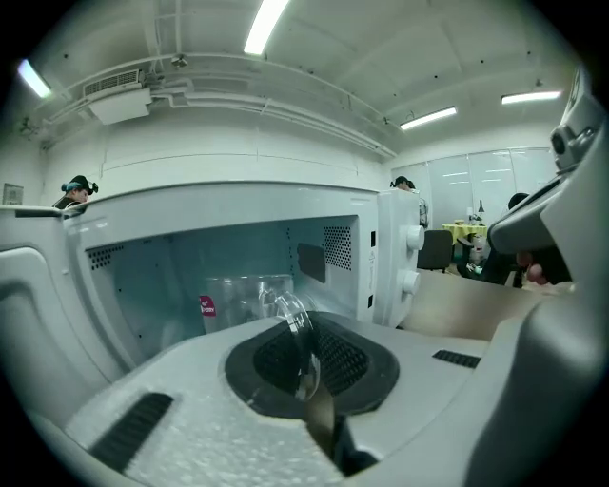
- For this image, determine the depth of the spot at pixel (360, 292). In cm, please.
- Roughly 19.6 cm.
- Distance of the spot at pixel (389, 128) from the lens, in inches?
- Roughly 118.9 in.
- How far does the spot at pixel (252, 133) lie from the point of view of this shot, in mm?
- Roughly 1957 mm.
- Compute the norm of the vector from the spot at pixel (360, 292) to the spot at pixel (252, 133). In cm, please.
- Roughly 272.8 cm.
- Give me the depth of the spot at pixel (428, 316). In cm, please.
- Roughly 23.5 cm.
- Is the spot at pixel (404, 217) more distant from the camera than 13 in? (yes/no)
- No.
